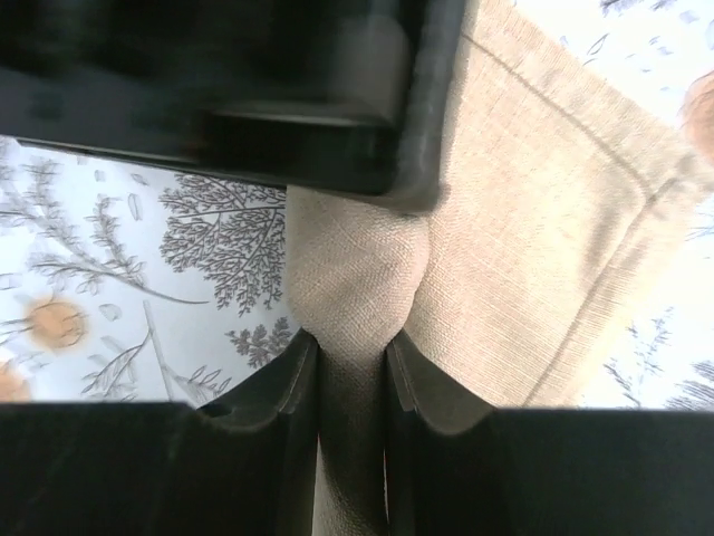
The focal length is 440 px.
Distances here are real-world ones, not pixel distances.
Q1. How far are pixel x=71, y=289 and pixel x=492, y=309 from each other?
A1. 15.1 centimetres.

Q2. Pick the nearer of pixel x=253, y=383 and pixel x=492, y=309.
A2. Pixel x=253, y=383.

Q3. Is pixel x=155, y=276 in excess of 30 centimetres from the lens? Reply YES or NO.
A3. NO.

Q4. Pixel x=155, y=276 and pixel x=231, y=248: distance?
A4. 2.9 centimetres.

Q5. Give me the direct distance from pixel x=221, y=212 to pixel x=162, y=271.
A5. 3.0 centimetres.

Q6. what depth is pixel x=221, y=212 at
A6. 15.3 centimetres.

